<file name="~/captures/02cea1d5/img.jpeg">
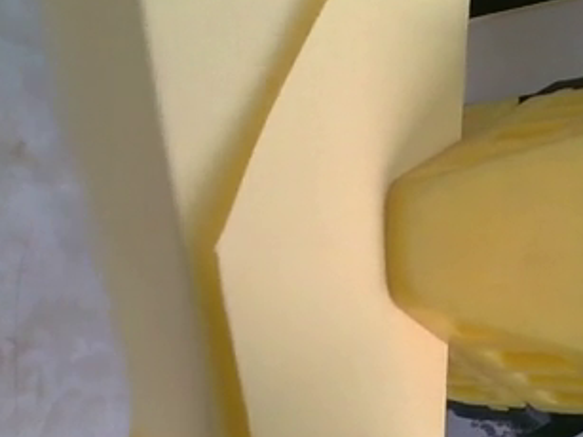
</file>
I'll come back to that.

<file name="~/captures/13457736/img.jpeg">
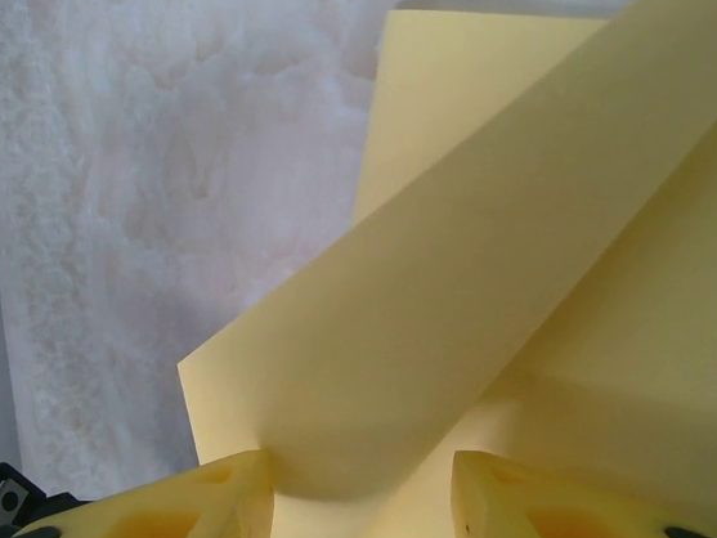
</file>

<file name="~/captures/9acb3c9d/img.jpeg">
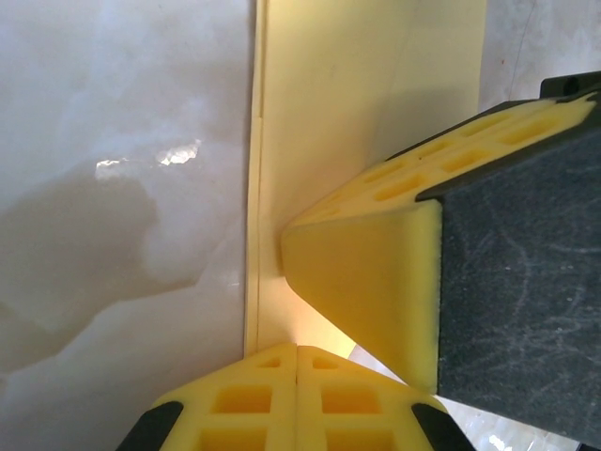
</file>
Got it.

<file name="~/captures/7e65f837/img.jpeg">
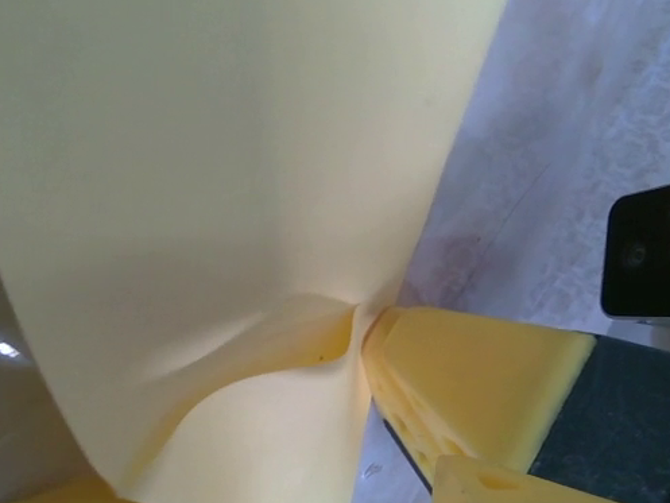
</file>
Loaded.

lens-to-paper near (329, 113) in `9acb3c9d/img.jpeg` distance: 9 centimetres
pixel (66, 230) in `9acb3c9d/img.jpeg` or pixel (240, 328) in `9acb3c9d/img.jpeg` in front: Pixel (66, 230) in `9acb3c9d/img.jpeg`
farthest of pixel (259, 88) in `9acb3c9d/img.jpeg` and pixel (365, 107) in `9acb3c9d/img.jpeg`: Pixel (365, 107) in `9acb3c9d/img.jpeg`
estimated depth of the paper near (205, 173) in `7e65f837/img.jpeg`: 7 centimetres
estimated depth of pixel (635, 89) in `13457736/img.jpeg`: 7 centimetres
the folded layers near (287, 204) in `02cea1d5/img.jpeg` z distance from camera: 7 centimetres
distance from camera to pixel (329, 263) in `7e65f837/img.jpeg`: 10 centimetres
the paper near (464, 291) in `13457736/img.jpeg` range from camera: 9 centimetres
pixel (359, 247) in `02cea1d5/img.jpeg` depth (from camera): 8 centimetres
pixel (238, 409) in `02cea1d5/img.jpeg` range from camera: 7 centimetres
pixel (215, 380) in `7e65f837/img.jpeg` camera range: 9 centimetres
